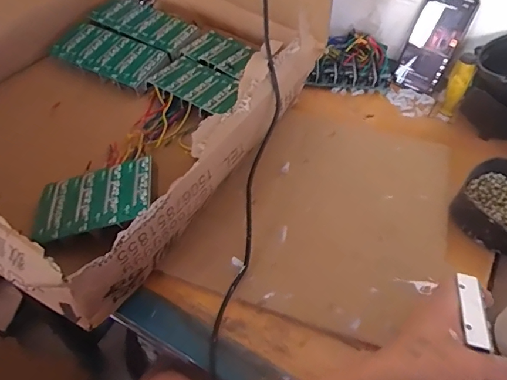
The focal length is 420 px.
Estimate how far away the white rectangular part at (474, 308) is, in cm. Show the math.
Edge pixels: (466, 274), (479, 351)
Physical size: about 7.0 cm
Size in the image = sqrt((479 - 466)^2 + (351 - 274)^2) = 78 px
Distance from the camera = focal length * physical size / size in the image = 420 * 7.0 / 78 = 37.7 cm
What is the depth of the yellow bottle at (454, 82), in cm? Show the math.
Edge pixels: (471, 53), (443, 120)
Physical size: about 11.5 cm
Size in the image = sqrt((471 - 443)^2 + (120 - 53)^2) = 73 px
Distance from the camera = focal length * physical size / size in the image = 420 * 11.5 / 73 = 66.2 cm
